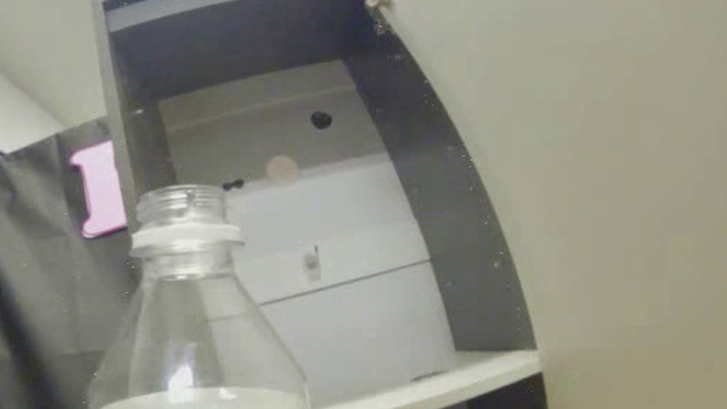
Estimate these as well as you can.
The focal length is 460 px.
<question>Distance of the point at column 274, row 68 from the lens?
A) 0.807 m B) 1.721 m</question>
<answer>A</answer>
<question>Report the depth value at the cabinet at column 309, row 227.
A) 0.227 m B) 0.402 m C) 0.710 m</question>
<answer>C</answer>
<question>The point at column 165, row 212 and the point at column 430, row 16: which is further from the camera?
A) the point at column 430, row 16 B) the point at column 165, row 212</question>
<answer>A</answer>
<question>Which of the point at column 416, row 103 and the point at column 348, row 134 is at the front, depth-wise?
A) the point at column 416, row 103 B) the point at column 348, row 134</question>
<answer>A</answer>
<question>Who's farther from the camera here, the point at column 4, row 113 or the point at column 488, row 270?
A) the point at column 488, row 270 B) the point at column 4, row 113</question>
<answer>B</answer>
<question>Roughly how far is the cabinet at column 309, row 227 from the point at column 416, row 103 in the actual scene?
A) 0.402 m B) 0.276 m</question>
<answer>B</answer>
